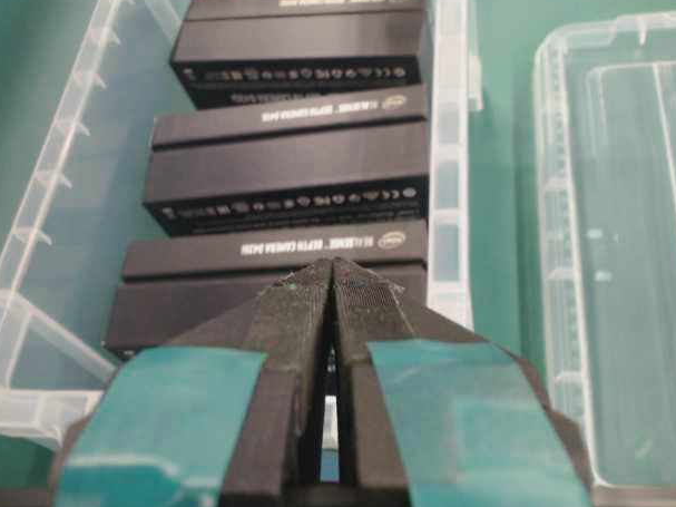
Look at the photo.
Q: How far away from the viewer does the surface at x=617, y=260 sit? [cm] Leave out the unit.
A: 41.3
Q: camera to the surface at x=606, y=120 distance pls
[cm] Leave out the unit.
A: 46.4
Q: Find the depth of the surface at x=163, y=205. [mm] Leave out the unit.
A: 363
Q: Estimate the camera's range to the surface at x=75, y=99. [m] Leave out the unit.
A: 0.336
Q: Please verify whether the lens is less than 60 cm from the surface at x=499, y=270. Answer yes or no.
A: yes
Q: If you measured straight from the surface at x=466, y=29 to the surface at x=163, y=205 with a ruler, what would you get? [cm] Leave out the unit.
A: 17.2
